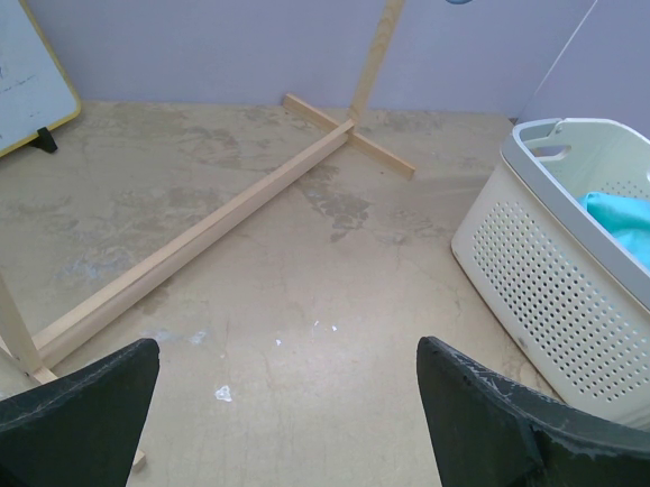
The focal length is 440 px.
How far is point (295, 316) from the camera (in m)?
0.514
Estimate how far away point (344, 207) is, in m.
0.660
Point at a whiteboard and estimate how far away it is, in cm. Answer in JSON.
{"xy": [9, 90], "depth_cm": 54.1}
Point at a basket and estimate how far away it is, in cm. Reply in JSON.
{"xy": [578, 303], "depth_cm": 46.7}
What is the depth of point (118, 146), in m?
0.625
